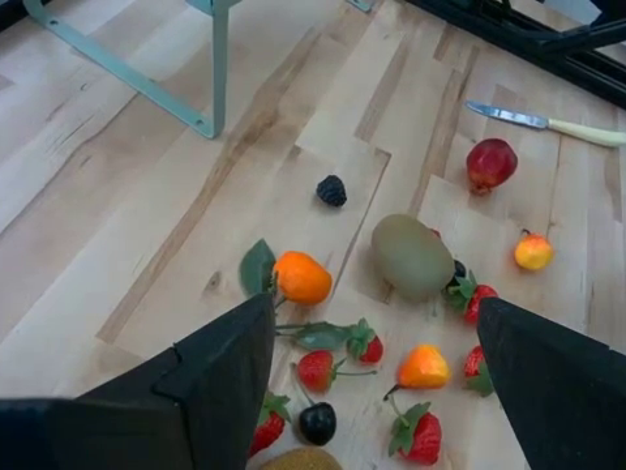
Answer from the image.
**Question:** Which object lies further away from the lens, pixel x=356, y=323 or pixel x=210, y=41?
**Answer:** pixel x=210, y=41

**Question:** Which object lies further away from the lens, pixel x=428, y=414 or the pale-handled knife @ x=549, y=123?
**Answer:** the pale-handled knife @ x=549, y=123

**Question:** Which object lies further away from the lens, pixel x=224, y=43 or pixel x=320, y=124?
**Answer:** pixel x=320, y=124

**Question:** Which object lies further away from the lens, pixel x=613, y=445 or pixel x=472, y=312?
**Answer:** pixel x=472, y=312

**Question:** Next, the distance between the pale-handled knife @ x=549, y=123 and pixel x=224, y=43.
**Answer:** 39.5 centimeters

